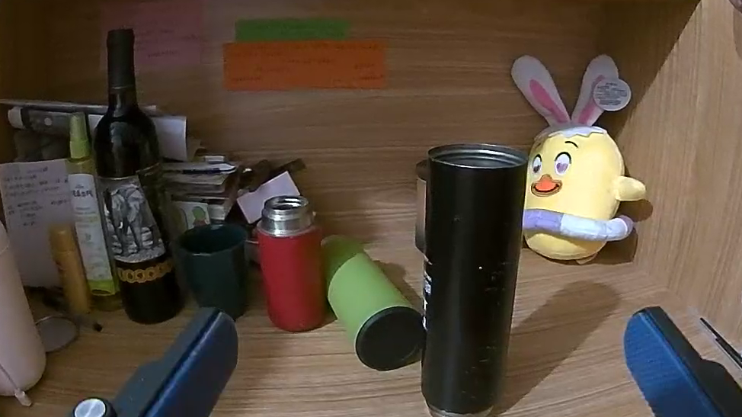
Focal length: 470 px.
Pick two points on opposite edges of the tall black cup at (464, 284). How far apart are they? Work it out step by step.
Physical size ≈ 5.8 cm
Endpoints: (425, 282), (514, 288)
Size in pixels = √((514 − 425)² + (288 − 282)²) = 89 px
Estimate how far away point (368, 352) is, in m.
0.38
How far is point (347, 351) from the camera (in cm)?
41.5
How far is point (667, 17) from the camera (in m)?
0.50
